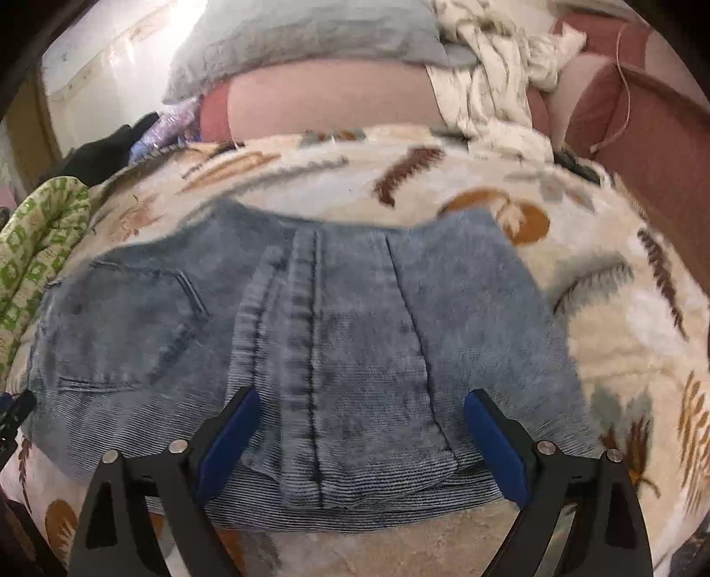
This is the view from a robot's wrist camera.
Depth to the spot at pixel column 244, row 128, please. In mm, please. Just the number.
428
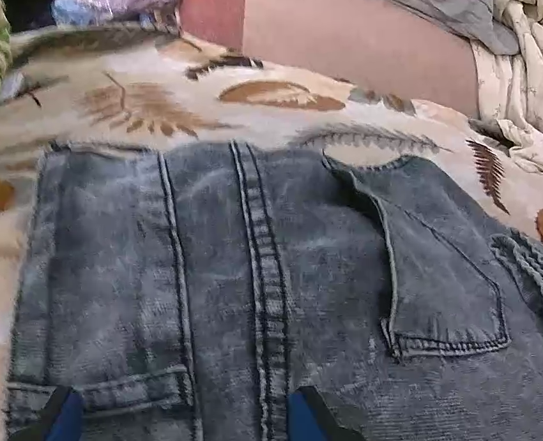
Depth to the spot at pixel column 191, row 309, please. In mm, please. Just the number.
132
